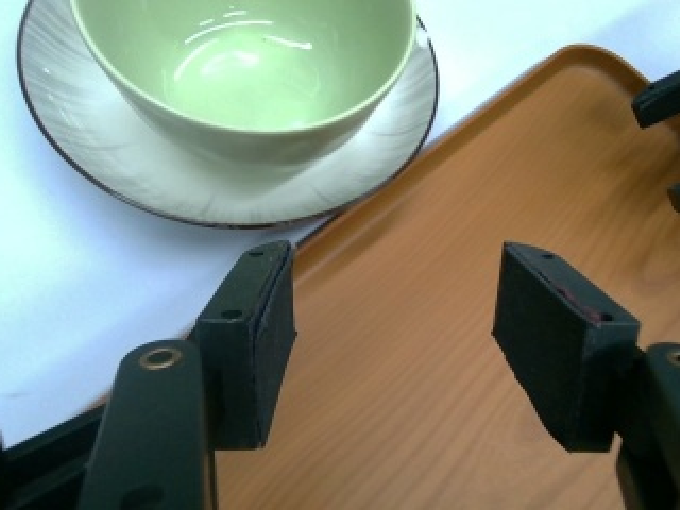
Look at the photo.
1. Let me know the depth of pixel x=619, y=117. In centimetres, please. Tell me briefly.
Pixel x=619, y=117 lies at roughly 33.1 cm from the camera.
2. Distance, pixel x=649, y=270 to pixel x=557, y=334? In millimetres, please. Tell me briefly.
The real-world distance between pixel x=649, y=270 and pixel x=557, y=334 is approximately 263 mm.
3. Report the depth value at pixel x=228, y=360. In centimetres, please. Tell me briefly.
In camera coordinates, pixel x=228, y=360 has a depth of 7.5 cm.
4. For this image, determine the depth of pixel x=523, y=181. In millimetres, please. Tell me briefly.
From the viewpoint of this photo, pixel x=523, y=181 is 298 mm away.
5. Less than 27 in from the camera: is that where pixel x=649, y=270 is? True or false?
True.
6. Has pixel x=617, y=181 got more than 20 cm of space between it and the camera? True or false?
True.
